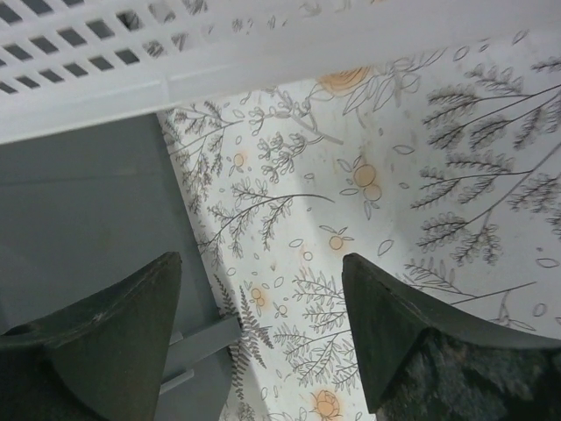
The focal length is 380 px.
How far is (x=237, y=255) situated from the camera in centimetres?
27.4

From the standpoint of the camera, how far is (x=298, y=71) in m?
0.123

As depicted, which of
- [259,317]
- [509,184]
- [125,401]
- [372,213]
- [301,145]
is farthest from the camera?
[259,317]

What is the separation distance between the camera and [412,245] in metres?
0.193

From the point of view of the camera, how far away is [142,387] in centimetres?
10.2

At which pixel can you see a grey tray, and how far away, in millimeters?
(46, 202), 224 millimeters

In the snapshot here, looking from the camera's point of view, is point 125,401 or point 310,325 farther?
point 310,325

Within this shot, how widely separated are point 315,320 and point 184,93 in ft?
0.527

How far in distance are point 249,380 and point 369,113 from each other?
0.689 feet

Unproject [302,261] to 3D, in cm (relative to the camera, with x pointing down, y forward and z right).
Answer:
(3.2, 23.7, 1.4)

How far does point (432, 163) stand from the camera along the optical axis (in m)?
0.181

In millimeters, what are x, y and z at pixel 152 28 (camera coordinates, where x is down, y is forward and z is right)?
(-54, 111, -38)

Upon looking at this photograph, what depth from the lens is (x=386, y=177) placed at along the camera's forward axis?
0.646 ft

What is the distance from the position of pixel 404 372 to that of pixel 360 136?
0.457 ft

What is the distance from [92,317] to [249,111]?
0.191 meters

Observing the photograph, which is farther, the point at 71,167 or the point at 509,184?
the point at 71,167

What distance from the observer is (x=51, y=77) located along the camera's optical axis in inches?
5.19

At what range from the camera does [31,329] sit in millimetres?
73
